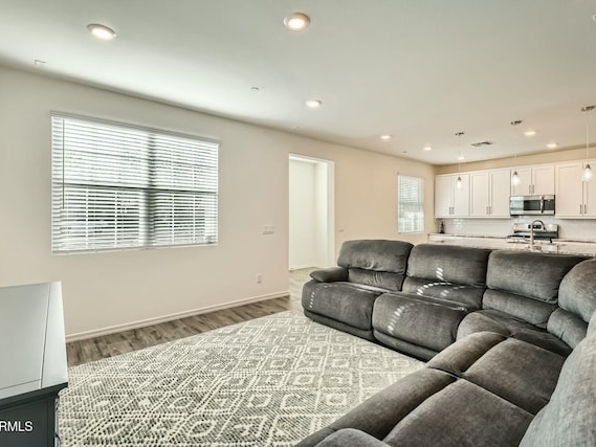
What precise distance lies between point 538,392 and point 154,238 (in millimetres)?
3621

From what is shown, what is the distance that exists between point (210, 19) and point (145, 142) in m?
1.92

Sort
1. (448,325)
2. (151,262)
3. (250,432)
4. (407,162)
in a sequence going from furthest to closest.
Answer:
(407,162)
(151,262)
(448,325)
(250,432)

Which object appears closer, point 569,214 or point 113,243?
point 113,243

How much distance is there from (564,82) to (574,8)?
1.41m

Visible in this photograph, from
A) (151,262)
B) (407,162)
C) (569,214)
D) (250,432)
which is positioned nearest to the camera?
(250,432)

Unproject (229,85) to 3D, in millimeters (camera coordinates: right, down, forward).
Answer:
(-714, -1445, 3162)

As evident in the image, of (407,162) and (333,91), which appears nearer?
(333,91)

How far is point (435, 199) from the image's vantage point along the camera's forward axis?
8.15 m

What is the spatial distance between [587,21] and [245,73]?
2.62 meters

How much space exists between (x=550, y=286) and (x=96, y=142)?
437cm

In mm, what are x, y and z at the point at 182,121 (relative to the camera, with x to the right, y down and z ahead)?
(-1465, -1290, 3826)

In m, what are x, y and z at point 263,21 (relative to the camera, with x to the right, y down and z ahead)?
(-0.25, -1.42, 2.14)

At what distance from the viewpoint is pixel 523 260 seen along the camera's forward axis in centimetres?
257

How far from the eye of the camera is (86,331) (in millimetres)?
3114

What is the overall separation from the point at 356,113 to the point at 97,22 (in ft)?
9.67

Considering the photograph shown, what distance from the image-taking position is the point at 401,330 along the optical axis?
264cm

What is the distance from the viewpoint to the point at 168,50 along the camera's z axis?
8.20 ft

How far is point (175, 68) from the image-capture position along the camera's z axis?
2802mm

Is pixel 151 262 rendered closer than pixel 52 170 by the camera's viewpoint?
No

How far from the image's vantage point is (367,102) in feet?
12.1

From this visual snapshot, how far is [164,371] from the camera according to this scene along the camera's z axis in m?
2.41

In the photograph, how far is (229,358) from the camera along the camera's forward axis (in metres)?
2.65
